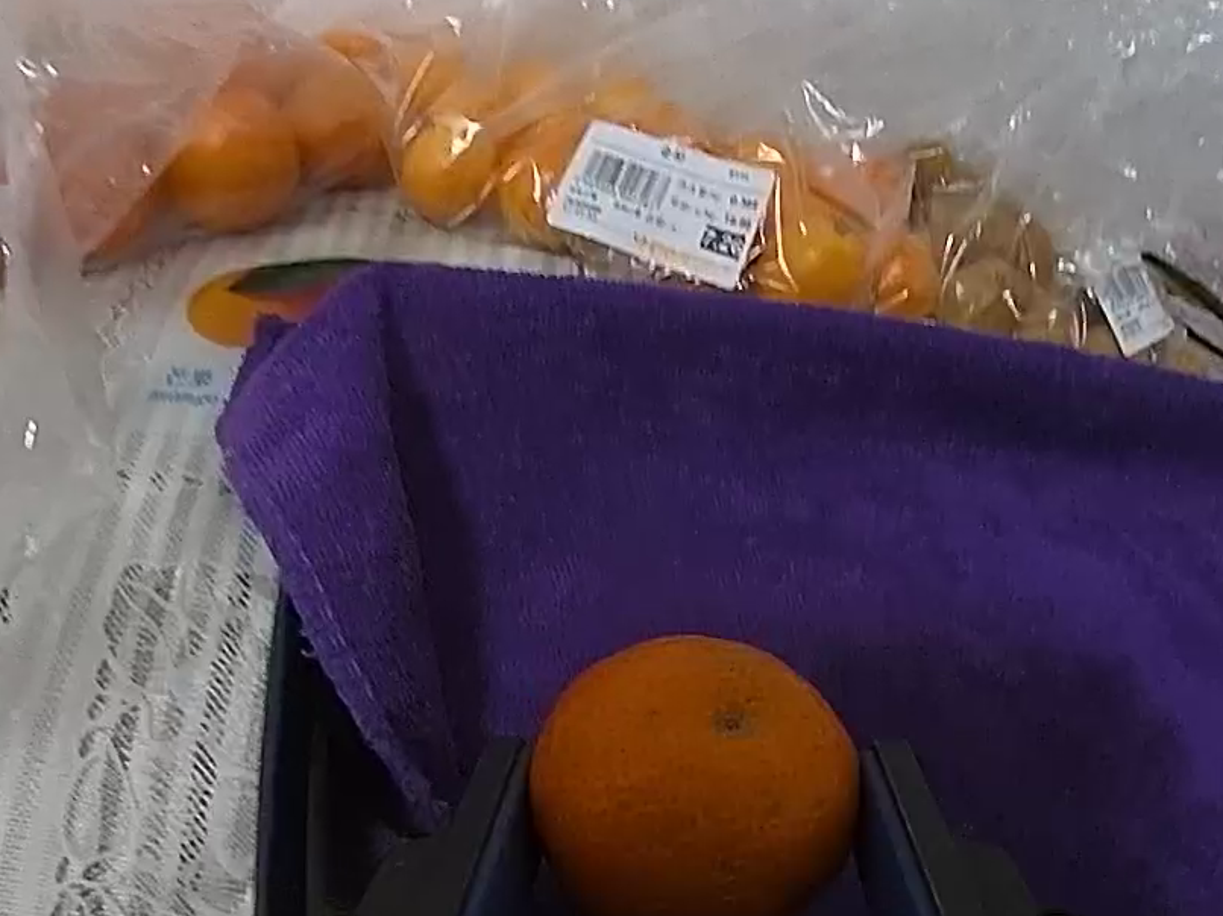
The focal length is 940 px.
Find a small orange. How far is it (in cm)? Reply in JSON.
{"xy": [691, 777], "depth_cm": 10.2}
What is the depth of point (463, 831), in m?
0.095
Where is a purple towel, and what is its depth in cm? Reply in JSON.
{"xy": [1129, 599], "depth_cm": 21.7}
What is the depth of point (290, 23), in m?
0.267
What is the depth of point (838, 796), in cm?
10.7
